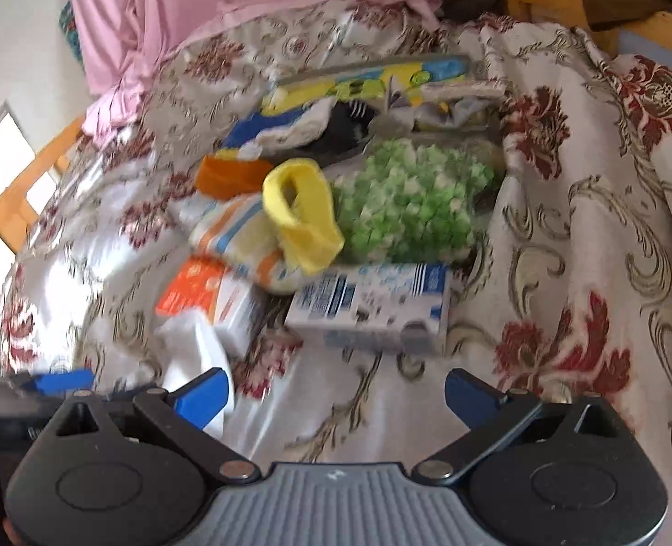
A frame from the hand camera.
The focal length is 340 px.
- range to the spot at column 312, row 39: 0.566 meters
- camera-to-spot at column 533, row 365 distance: 0.186 meters
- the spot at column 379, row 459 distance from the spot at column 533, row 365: 0.114 meters
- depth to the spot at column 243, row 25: 0.625 meters
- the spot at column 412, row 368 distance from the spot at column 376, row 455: 0.064 meters
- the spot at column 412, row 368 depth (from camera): 0.218 meters
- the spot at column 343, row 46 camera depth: 0.554 meters
